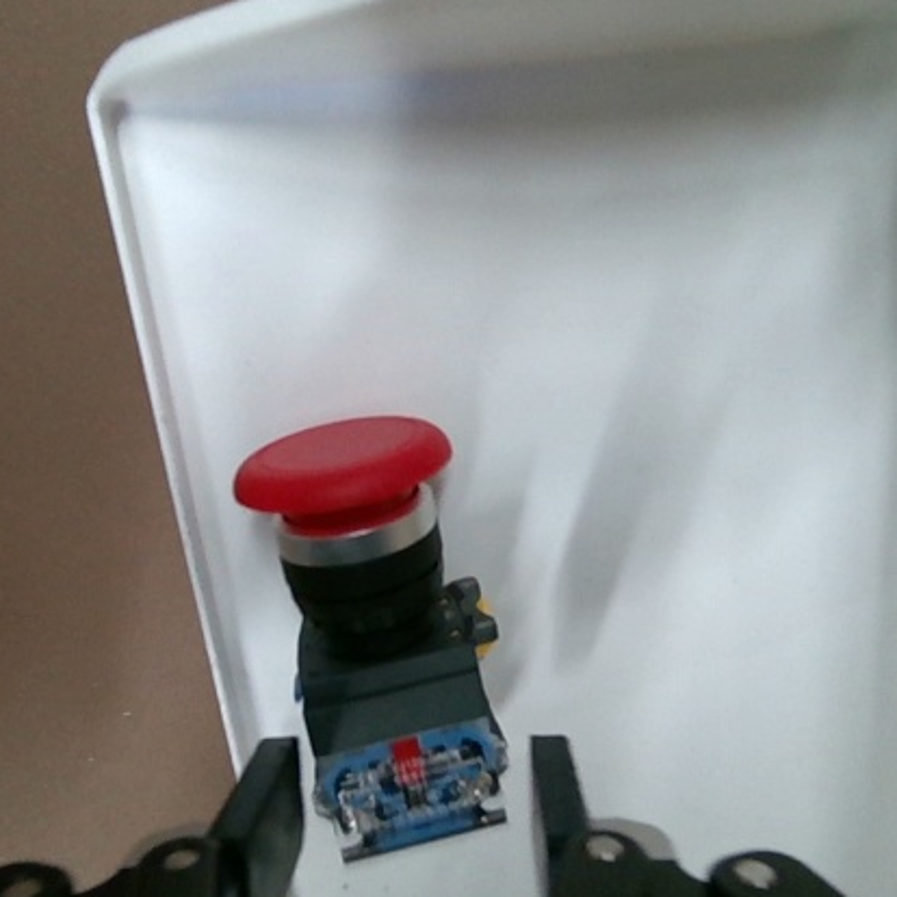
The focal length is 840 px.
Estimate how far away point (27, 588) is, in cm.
31.9
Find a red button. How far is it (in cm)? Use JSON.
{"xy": [345, 475], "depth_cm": 14.0}
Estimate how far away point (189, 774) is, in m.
0.350
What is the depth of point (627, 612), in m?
0.187
